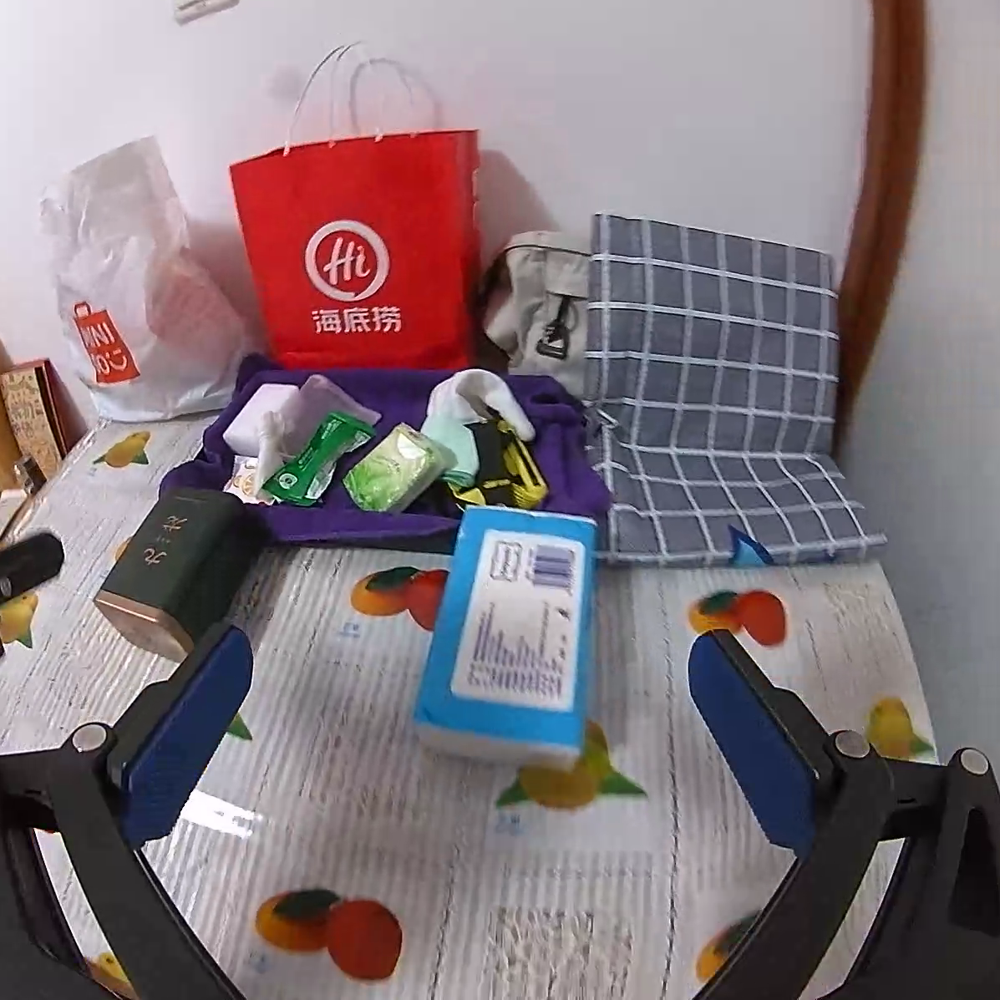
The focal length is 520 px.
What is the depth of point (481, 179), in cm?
50.3
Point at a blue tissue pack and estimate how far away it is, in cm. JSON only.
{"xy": [505, 685], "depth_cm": 25.6}
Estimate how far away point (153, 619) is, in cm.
27.8
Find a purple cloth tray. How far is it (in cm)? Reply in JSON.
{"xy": [398, 394], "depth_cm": 53.2}
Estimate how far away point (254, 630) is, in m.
0.343
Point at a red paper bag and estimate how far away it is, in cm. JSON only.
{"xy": [361, 236], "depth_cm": 43.8}
